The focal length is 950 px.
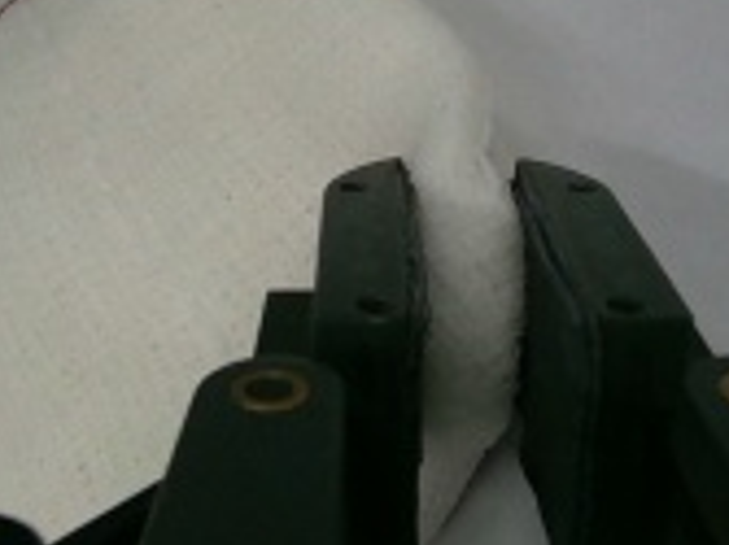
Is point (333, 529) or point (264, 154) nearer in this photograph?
point (333, 529)

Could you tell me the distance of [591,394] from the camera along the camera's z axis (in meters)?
0.073

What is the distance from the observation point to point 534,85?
0.421ft

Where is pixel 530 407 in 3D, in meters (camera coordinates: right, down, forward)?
(0.015, 0.012, 0.090)

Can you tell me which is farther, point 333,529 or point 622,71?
point 622,71

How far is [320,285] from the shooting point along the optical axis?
0.250 feet

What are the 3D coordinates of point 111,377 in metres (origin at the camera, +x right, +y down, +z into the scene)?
(-0.027, 0.011, 0.104)

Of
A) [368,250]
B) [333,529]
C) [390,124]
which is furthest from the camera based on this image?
[390,124]

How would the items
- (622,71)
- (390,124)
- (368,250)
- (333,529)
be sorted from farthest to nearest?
(622,71), (390,124), (368,250), (333,529)

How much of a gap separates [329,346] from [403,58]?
0.045 m

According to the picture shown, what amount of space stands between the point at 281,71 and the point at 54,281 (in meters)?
0.038

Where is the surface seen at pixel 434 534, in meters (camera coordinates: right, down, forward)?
(0.007, 0.027, 0.103)

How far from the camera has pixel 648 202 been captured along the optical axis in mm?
117

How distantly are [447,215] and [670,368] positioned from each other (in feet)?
0.092

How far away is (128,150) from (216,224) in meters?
0.023

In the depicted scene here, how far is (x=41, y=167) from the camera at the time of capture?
0.430ft

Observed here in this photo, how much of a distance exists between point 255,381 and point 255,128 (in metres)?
0.054

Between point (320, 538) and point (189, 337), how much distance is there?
50 millimetres

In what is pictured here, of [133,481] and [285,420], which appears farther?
[133,481]

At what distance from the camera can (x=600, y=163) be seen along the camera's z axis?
0.397 ft

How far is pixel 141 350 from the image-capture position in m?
0.104

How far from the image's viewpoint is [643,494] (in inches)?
2.98

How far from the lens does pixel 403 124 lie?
0.102 meters
